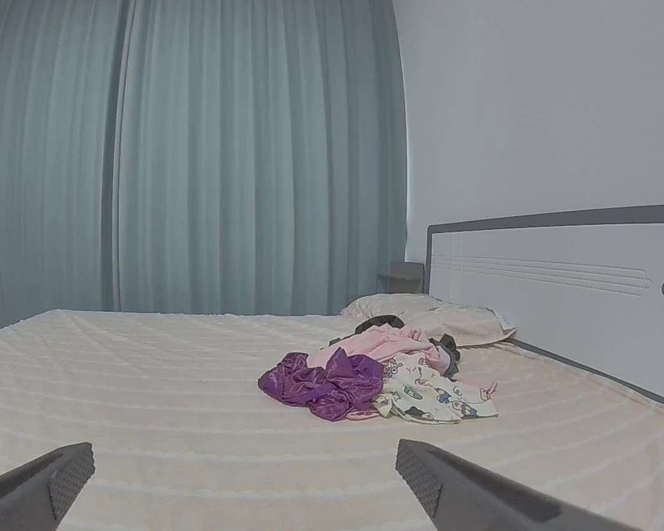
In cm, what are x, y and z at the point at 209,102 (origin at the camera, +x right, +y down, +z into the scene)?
(-65.5, -95.6, 166.4)

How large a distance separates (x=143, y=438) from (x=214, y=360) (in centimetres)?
41.2

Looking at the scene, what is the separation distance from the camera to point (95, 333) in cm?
92.7

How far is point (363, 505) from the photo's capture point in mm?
356

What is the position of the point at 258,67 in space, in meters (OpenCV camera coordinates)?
(-0.379, -1.182, 1.735)

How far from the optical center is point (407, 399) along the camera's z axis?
617 millimetres

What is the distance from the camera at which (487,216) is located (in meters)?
1.331

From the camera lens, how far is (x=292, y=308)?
1834mm

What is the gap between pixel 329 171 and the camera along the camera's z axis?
188.6 cm

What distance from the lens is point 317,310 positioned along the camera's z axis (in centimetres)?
187.0

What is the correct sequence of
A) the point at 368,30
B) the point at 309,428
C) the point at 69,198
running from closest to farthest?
the point at 309,428 → the point at 69,198 → the point at 368,30

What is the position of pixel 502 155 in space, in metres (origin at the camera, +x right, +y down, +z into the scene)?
(0.680, -0.423, 1.227)

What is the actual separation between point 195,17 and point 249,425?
88.51 inches

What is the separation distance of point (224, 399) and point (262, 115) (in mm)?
1627

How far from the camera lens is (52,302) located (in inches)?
56.39

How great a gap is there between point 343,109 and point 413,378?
1690 millimetres

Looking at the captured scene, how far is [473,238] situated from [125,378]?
1373 mm

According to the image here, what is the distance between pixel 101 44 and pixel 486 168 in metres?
2.244

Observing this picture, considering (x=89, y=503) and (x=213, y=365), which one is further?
(x=213, y=365)

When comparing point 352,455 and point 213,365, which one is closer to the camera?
point 352,455

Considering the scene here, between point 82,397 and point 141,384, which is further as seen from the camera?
point 141,384

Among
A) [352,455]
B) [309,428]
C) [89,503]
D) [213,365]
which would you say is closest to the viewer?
[89,503]

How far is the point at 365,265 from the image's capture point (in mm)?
2025
